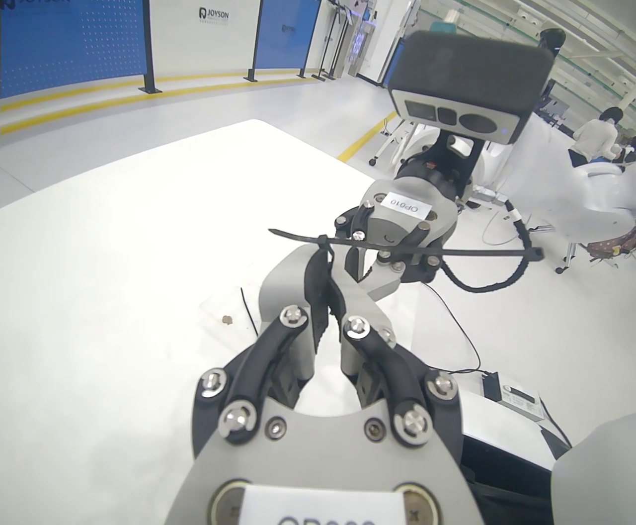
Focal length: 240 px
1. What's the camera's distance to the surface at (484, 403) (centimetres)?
62.2 centimetres
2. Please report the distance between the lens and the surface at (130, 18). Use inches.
58.4 inches
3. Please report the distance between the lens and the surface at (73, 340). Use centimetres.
22.1 centimetres
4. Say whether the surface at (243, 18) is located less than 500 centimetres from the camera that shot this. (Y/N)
Y
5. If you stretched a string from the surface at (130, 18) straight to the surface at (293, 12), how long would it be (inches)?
87.7 inches
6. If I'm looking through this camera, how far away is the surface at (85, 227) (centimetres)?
29.8 centimetres
